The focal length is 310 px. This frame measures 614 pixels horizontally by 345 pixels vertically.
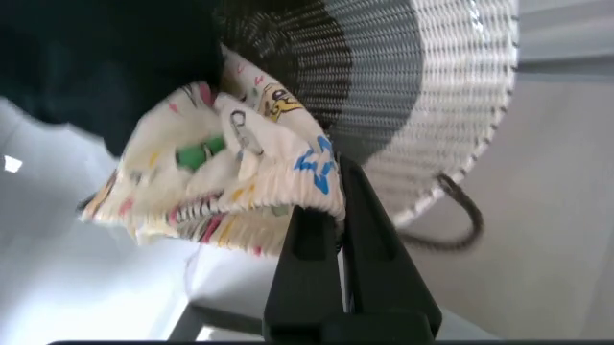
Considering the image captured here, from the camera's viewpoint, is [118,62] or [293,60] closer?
[118,62]

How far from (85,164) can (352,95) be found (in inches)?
19.80

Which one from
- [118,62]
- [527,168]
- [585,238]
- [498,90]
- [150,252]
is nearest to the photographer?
[118,62]

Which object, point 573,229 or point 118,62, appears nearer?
point 118,62

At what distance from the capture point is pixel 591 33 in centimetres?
100.8

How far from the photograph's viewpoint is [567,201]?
0.790 meters

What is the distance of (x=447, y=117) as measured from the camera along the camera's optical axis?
493 mm

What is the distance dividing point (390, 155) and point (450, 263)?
0.600 meters

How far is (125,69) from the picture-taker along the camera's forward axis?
0.513 feet

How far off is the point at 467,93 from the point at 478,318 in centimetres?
64.1

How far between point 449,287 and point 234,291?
60.4cm

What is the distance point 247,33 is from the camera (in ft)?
1.993

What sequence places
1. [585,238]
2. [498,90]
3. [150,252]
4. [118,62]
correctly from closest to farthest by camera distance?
[118,62] < [498,90] < [150,252] < [585,238]

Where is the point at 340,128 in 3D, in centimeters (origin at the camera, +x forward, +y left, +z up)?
(61.2, -6.9, 8.7)

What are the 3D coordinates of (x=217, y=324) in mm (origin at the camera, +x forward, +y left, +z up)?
(647, 184, -318)

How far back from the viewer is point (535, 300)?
0.760 metres

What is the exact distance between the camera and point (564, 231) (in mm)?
772

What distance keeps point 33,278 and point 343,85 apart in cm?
65.6

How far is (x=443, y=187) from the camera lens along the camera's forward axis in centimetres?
36.9

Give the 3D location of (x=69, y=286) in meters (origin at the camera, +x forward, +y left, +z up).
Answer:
(0.540, 0.416, -0.200)

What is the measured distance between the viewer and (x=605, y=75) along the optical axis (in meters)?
0.862

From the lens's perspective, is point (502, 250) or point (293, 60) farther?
point (502, 250)

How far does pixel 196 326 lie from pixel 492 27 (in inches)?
29.37
